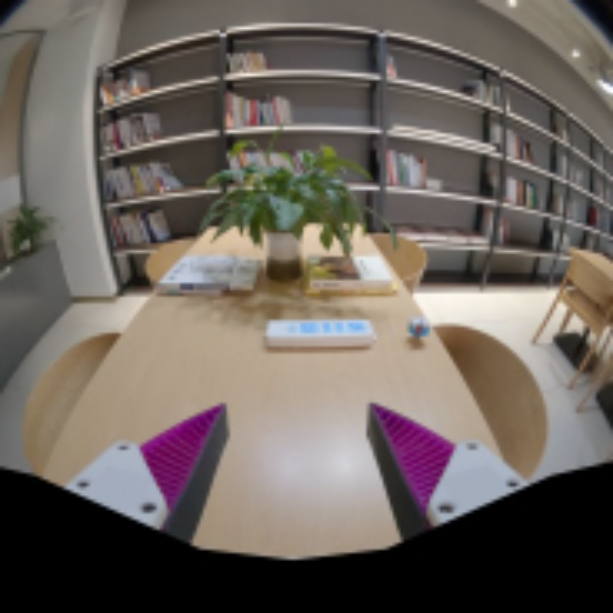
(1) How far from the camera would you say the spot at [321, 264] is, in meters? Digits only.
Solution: 0.76
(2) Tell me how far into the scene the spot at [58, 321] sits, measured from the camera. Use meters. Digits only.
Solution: 1.88
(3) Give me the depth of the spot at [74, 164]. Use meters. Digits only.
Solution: 1.51
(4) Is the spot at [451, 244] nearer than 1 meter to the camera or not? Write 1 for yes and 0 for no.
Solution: 0
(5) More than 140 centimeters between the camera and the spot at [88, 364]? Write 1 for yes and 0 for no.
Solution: 0
